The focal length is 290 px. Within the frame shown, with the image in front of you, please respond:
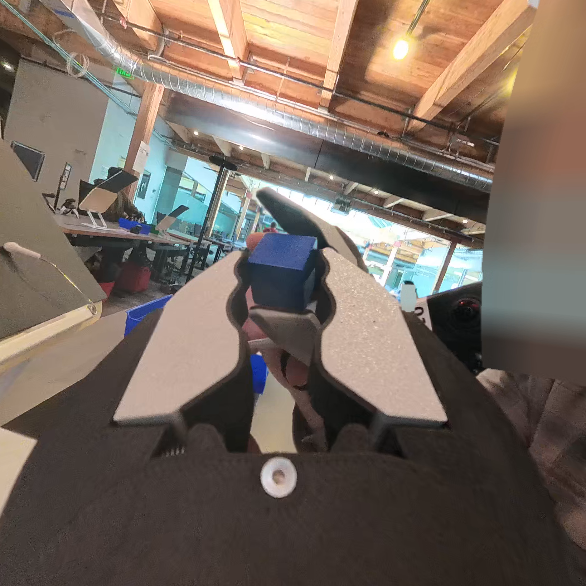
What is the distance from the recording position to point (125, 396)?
0.066 m

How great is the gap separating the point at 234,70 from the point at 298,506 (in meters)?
4.667

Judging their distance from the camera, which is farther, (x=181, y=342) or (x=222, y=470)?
(x=181, y=342)

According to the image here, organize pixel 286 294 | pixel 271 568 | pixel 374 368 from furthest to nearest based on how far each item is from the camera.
1. pixel 286 294
2. pixel 374 368
3. pixel 271 568

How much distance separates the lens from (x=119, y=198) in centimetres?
295.0

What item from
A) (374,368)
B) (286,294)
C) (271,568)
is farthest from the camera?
(286,294)

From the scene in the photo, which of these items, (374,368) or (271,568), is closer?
(271,568)

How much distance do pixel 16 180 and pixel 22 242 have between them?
9.6 cm

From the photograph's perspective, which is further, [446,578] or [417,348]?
[417,348]

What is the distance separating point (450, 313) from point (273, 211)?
14.6 cm

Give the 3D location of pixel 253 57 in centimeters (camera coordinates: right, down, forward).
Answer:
(-54.8, -326.1, 378.2)

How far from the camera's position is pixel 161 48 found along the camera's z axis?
371.0 cm

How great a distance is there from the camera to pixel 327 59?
11.266ft

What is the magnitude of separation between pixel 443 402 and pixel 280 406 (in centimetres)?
56.7

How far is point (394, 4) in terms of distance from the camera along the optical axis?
8.276 ft

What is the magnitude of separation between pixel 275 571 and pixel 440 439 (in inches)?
1.52

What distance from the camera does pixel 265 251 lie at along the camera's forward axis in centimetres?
12.5

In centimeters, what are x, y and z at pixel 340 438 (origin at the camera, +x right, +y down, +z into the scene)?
(0.9, 2.9, 6.0)

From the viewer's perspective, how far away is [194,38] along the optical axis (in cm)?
371.5

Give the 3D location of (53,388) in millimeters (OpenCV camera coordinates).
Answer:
(-360, 141, 425)

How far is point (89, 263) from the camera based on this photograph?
332.4 centimetres

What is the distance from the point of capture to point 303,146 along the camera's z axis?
4.273 metres

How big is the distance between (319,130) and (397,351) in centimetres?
424.3
